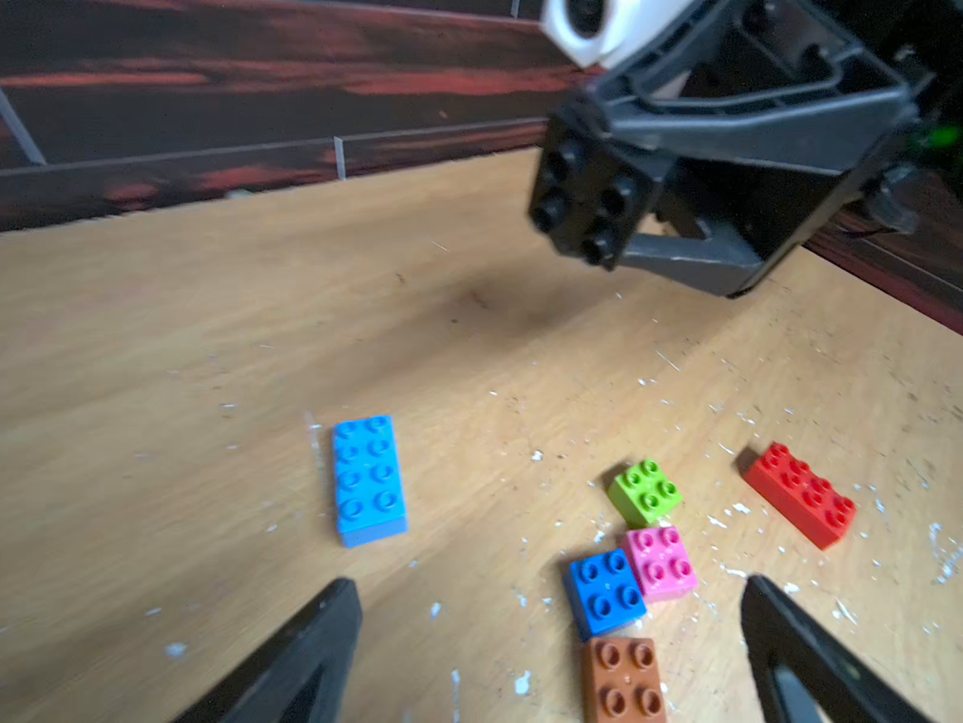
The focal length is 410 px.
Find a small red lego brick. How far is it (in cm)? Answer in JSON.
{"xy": [822, 513], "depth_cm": 26.3}
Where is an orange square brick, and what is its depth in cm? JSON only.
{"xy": [621, 671], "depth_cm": 18.3}
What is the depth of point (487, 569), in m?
0.220
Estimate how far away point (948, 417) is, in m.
0.395
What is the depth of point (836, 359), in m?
0.422
